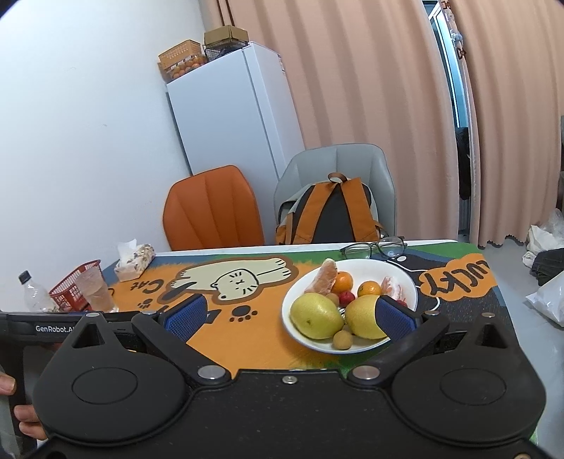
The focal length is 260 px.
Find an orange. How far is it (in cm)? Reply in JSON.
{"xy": [343, 281], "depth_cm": 41.8}
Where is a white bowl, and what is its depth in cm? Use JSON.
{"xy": [363, 270], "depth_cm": 44.0}
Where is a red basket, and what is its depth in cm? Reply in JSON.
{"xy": [77, 302], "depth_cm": 55.8}
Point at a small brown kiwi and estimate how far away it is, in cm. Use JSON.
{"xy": [343, 338], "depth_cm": 31.4}
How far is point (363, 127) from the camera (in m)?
1.406
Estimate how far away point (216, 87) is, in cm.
108.0
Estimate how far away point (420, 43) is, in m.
1.052
